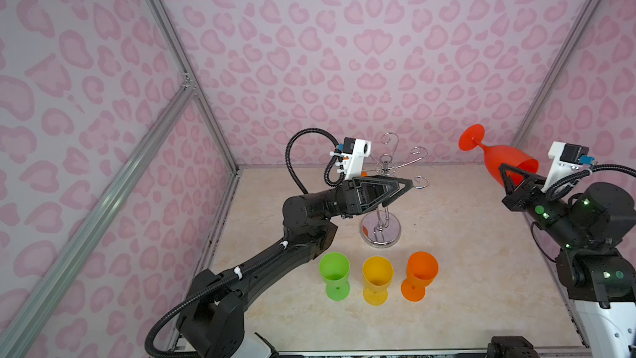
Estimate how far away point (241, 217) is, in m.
1.07
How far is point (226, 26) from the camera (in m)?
0.84
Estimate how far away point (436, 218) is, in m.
1.06
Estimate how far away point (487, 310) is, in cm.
85.3
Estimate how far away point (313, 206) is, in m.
0.52
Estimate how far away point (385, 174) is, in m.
0.78
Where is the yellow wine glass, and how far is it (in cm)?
(378, 272), 81.3 cm
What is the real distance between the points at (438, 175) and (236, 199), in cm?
83.9
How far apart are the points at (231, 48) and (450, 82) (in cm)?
72.1
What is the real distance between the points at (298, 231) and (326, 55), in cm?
64.0
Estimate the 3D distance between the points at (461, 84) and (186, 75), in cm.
90.9
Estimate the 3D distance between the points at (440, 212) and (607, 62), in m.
0.64
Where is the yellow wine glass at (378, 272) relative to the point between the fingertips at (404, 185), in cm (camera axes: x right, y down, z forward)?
-2.4, 24.3, 30.0
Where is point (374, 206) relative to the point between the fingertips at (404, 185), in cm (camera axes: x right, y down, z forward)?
-5.6, 3.7, -2.4
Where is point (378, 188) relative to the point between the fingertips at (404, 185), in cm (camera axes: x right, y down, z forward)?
-4.2, 0.6, 6.8
